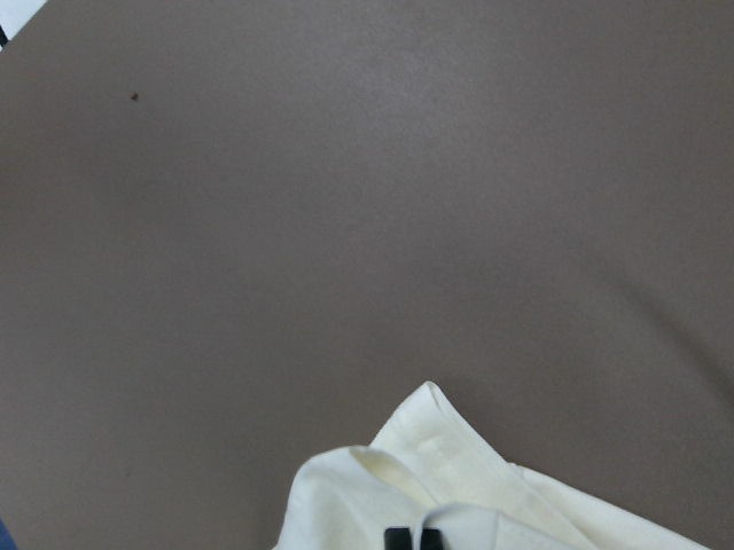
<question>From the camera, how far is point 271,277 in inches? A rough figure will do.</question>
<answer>9</answer>
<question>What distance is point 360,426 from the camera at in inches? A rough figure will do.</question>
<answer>9</answer>
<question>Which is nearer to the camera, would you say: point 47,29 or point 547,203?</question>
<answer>point 547,203</answer>
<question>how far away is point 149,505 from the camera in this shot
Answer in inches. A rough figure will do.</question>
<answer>9</answer>
